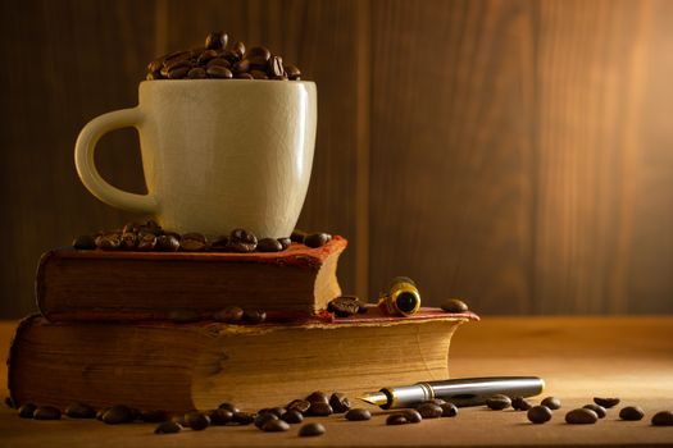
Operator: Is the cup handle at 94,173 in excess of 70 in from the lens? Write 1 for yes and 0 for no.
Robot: 0
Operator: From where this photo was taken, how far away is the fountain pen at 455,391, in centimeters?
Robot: 87.3 cm.
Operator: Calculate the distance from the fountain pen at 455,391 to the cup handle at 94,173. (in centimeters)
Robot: 21.6 cm
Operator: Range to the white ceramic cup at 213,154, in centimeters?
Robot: Depth: 89.7 cm.
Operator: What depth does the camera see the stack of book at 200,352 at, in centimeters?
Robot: The camera is 84.5 cm from the stack of book at 200,352.
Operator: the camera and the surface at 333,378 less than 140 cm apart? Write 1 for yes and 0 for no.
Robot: 1
